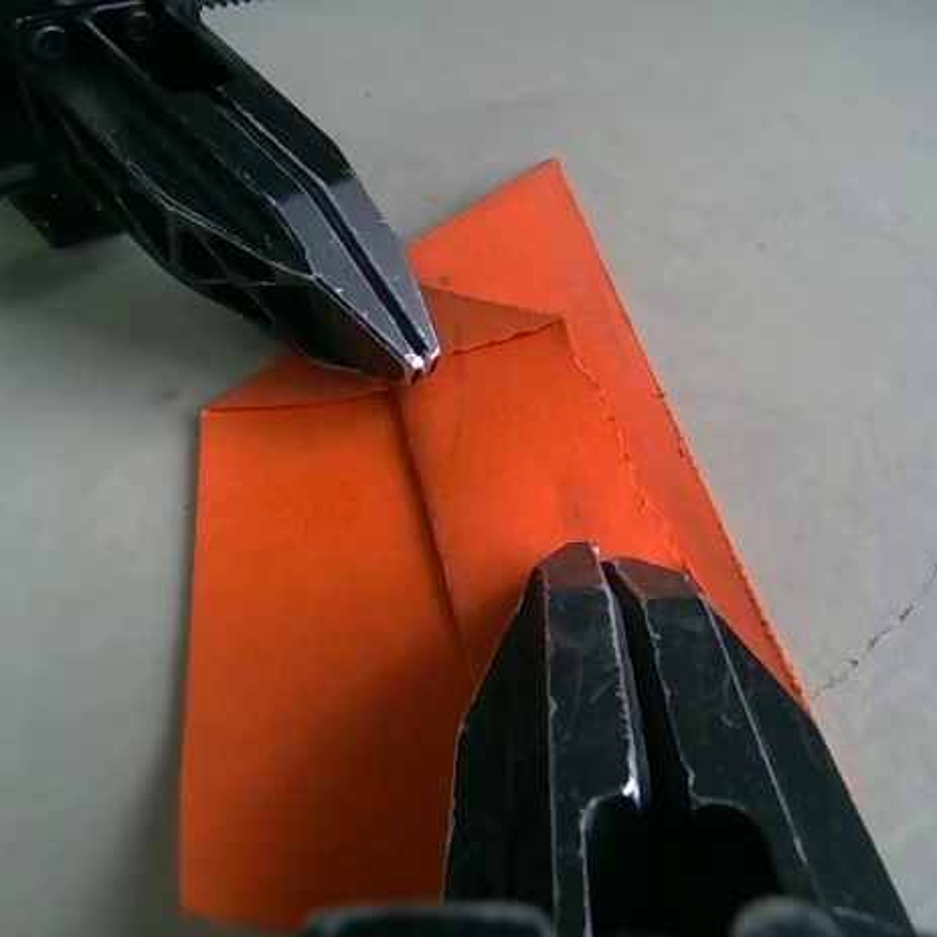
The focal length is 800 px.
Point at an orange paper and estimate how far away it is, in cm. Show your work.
Pixel: (377, 525)
Edges: (190, 668), (682, 440)
Size in the image = √((682 − 190)² + (668 − 440)²) = 542 px
True size ≈ 7.4 cm
Depth = focal length × true size / size in the image = 800 × 7.4 / 542 = 10.9 cm
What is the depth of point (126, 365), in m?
0.128
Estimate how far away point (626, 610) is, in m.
0.083
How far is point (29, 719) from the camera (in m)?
0.091
